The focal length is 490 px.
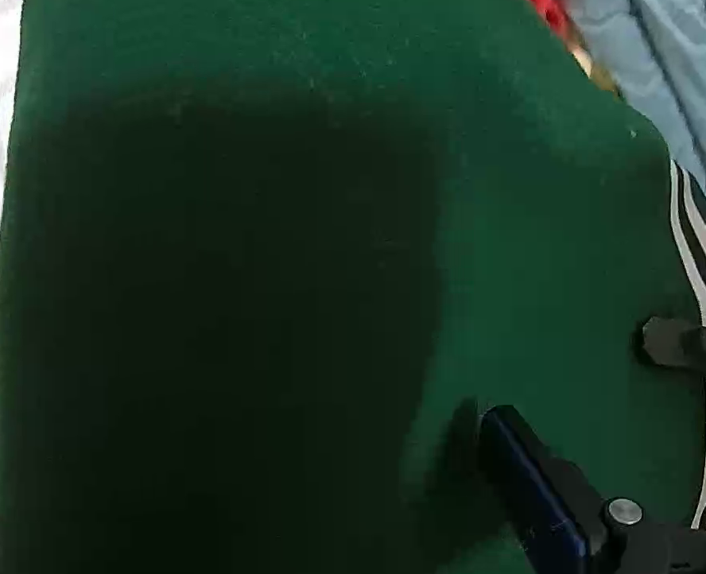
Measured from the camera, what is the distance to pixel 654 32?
1.572 ft

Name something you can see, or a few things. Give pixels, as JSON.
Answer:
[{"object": "green garment", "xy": [296, 211]}]

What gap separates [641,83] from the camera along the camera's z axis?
1.683 ft

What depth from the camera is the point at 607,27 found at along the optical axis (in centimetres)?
50.7

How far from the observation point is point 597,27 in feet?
1.683

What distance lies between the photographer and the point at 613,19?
0.501m
